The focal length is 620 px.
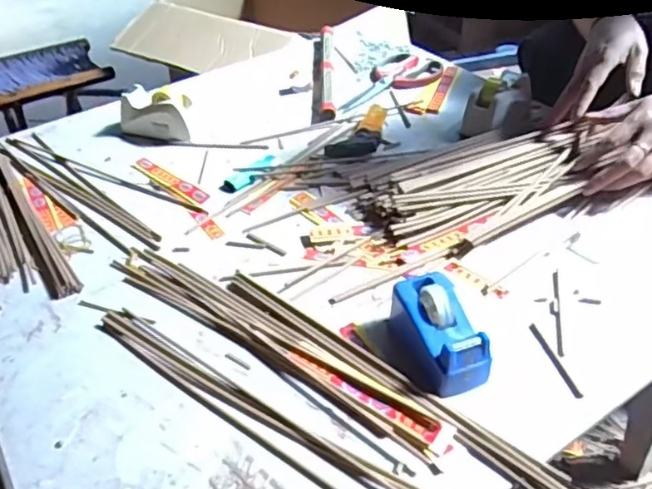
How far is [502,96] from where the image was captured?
81.2 cm

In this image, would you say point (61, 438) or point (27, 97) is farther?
point (27, 97)

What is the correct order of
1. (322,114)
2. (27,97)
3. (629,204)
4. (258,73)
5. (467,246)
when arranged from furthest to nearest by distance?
(27,97)
(258,73)
(322,114)
(629,204)
(467,246)

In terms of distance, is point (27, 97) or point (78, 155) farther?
point (27, 97)

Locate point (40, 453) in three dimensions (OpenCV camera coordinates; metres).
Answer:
(-0.228, 0.167, 0.491)

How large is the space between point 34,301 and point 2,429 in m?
0.153

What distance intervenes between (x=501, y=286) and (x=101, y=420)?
390 millimetres

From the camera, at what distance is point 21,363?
567 millimetres

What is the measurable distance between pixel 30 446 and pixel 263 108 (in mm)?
571

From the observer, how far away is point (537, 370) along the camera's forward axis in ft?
1.778

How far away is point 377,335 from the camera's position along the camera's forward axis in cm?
57.6

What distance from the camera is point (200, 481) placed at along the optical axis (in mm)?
471

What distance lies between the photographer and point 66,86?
4.517 feet

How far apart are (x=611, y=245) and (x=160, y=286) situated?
470 millimetres

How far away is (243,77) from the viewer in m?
1.020

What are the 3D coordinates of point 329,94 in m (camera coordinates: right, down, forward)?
(0.005, -0.222, 0.922)

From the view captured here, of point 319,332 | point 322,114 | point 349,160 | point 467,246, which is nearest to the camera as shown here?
point 319,332

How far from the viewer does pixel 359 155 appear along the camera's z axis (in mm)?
807

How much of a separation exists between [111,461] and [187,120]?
49.4cm

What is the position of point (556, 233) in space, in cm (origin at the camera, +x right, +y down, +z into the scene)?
(24.5, -1.2, 67.1)

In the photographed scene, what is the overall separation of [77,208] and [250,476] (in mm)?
428

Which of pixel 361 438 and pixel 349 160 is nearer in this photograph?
pixel 361 438

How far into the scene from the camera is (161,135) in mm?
857
